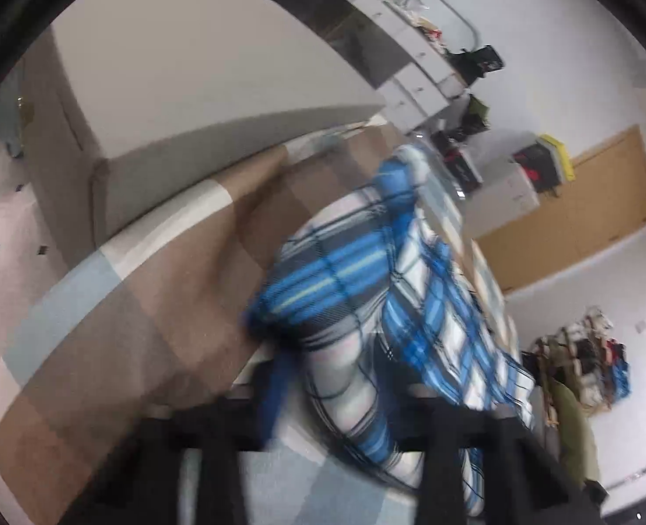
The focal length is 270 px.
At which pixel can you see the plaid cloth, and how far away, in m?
(343, 283), 0.106 m

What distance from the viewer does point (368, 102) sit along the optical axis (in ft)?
0.867

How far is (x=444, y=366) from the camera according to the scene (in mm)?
189

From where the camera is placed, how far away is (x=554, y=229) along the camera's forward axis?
1.593 m

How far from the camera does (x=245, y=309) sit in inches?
4.99

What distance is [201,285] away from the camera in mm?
114

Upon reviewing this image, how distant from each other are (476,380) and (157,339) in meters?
0.278

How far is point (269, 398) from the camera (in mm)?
88

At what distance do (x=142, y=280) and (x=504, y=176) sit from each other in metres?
1.735

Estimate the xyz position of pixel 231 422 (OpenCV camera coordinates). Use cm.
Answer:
(-2.9, 5.0, 7.1)

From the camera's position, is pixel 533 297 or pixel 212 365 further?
pixel 533 297

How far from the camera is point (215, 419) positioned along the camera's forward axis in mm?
72

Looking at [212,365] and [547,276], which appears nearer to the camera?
[212,365]

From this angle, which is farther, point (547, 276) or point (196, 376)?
point (547, 276)

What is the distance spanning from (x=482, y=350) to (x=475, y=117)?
5.570 feet

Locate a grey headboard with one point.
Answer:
(198, 85)

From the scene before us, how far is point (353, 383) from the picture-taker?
11.1 cm

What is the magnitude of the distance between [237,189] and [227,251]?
3.5 cm

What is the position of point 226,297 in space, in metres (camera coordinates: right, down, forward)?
(-0.046, 0.016, 0.123)
